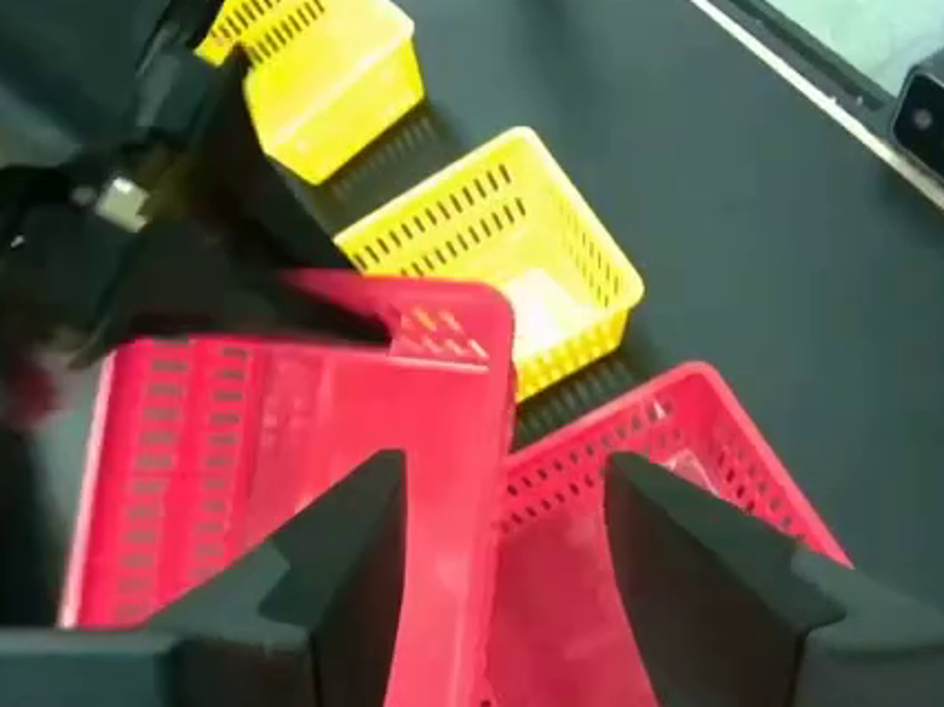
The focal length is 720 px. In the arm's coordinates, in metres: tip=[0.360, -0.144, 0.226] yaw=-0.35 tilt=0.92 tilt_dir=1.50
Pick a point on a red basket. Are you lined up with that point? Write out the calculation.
Red basket: pixel (566, 699)
Where the gripper would land, going straight down: (652, 655)
Offset right in the image: about -0.035 m
Offset up in the image: about -0.014 m
Image right, in the arm's axes = (cos(yaw), sin(yaw)) = (cos(-0.35), sin(-0.35)) = (0.939, -0.343)
Image up, in the arm's axes = (-sin(yaw), cos(yaw)) = (0.343, 0.939)
Move = offset right * image right + offset up * image up = -0.035 * (0.939, -0.343) + (-0.014) * (0.343, 0.939) = (-0.038, -0.001) m
Goal = tip + move = (0.360, -0.144) + (-0.038, -0.001) = (0.322, -0.145) m
Length of the move = sqrt((-0.038)^2 + (-0.001)^2) = 0.038 m
Lined up (within 0.02 m)? 0.038 >= 0.02, so no
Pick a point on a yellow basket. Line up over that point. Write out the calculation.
Yellow basket: pixel (493, 224)
Where the gripper would land, going straight down: (652, 655)
Offset right in the image: about -0.048 m
Offset up in the image: about 0.207 m
Image right, in the arm's axes = (cos(yaw), sin(yaw)) = (cos(-0.35), sin(-0.35)) = (0.939, -0.343)
Image up, in the arm's axes = (-sin(yaw), cos(yaw)) = (0.343, 0.939)
Move = offset right * image right + offset up * image up = -0.048 * (0.939, -0.343) + 0.207 * (0.343, 0.939) = (0.026, 0.211) m
Goal = tip + move = (0.360, -0.144) + (0.026, 0.211) = (0.386, 0.067) m
Length of the move = sqrt(0.026^2 + 0.211^2) = 0.213 m
Already lined up (within 0.02 m)? 0.213 >= 0.02, so no
